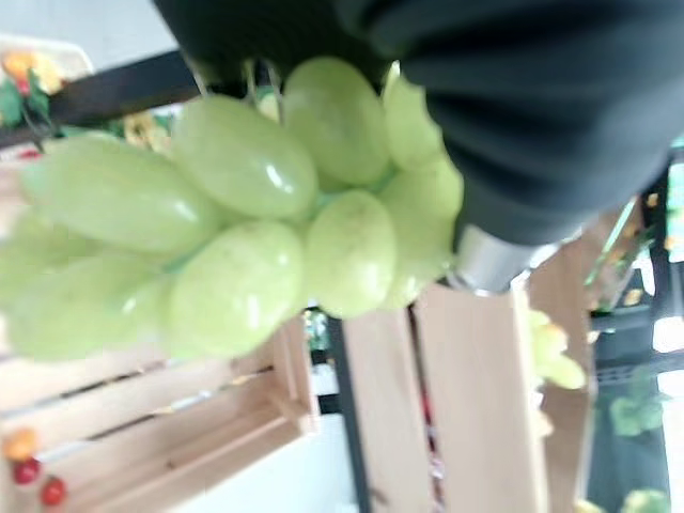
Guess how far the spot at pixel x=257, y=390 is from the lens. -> In this image, the depth of the spot at pixel x=257, y=390 is roughly 0.557 m.
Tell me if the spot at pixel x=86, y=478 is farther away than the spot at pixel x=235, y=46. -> Yes.
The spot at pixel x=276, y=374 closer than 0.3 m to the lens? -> No.
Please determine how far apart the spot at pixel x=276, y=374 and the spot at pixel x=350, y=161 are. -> The straight-line distance between the spot at pixel x=276, y=374 and the spot at pixel x=350, y=161 is 0.518 m.
